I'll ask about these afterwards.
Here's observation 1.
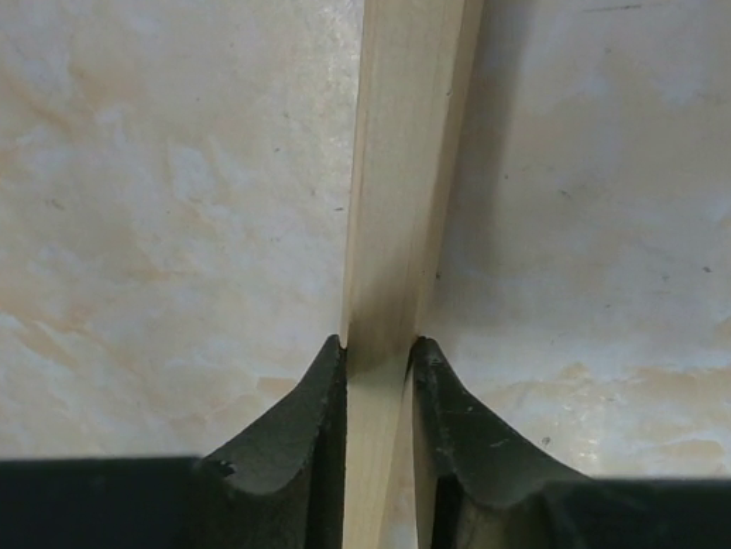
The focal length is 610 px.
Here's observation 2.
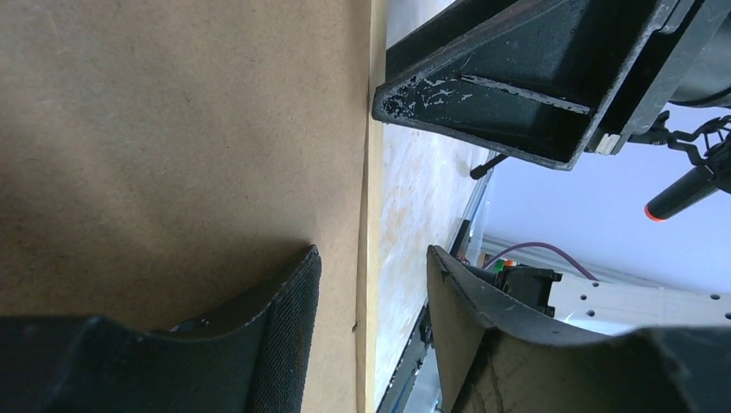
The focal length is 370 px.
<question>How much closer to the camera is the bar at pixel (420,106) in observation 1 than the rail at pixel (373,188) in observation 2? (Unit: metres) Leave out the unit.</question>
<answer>0.065</answer>
